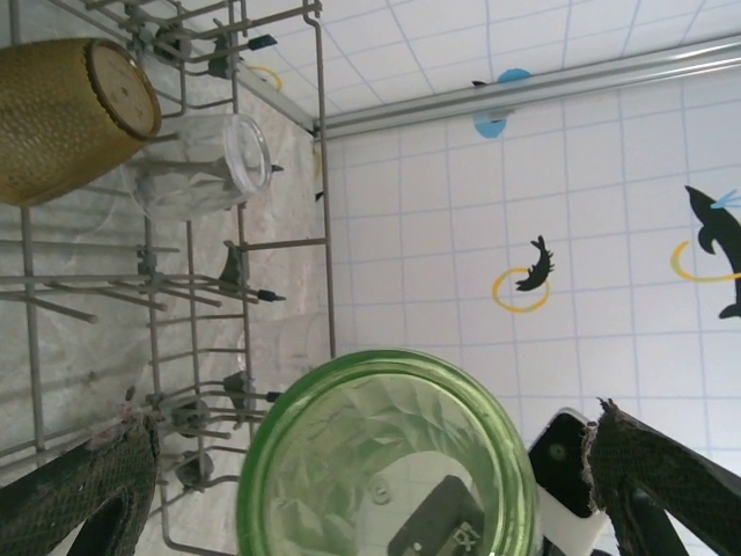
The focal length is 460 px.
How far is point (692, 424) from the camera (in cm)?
59.2
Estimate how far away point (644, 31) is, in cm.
54.9
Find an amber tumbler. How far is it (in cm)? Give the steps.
Pixel: (70, 116)
Opposite edges: (81, 38), (81, 185)
Apparent span = 185 - 38 = 147 px
Actual span ≈ 6.9 cm
Distance from the camera = focal length · actual span / apparent span = 460 · 6.9 / 147 = 21.6 cm
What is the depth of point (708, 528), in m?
0.064
